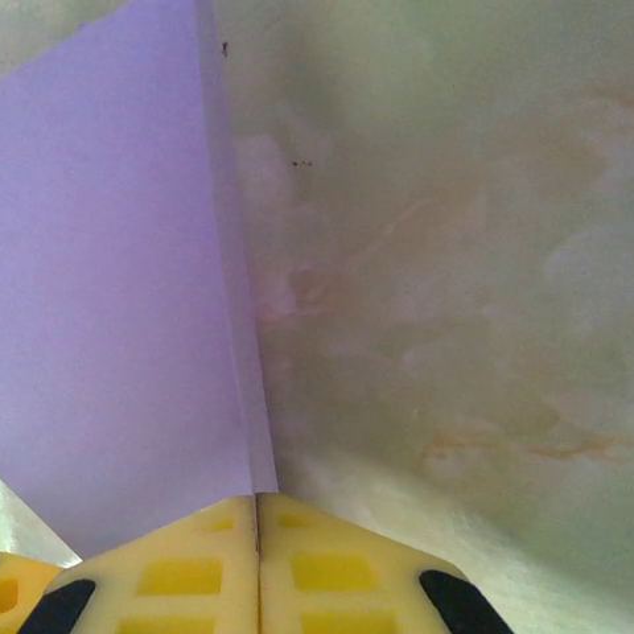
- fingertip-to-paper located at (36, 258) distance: 9.3 cm.
